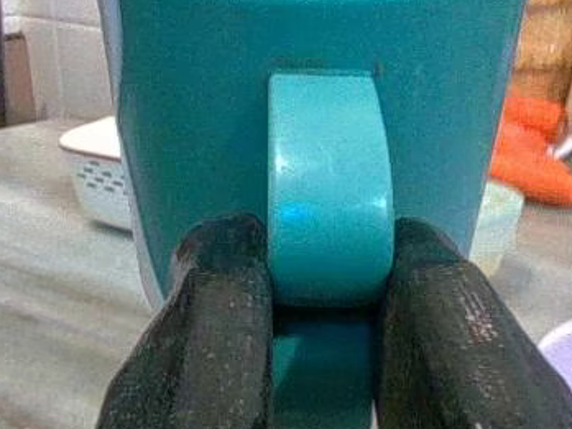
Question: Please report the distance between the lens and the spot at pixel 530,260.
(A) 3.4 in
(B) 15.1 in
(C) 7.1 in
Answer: (B)

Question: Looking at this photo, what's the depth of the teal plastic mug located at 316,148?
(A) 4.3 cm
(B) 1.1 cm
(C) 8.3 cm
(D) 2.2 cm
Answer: (C)

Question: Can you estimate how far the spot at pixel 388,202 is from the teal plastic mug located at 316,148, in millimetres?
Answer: 11 mm.

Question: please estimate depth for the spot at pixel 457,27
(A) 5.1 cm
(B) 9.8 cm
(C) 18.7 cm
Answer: (B)

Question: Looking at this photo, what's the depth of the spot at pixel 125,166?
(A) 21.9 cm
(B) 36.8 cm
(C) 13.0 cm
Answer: (C)

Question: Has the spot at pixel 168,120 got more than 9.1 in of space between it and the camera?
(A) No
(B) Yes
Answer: (A)

